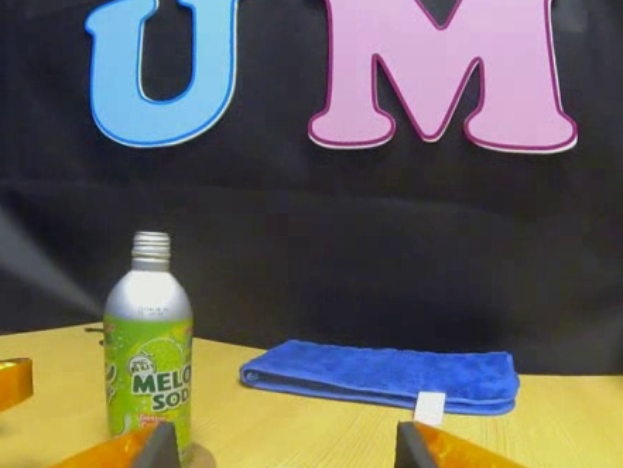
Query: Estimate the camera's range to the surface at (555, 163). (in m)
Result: about 0.533 m
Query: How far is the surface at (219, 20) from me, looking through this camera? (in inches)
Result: about 26.2 in
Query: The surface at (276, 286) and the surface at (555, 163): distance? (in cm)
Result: about 46.0 cm
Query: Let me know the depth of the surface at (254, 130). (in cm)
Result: about 67.2 cm
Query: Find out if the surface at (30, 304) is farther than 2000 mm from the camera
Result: no
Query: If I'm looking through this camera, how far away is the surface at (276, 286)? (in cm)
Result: about 69.8 cm
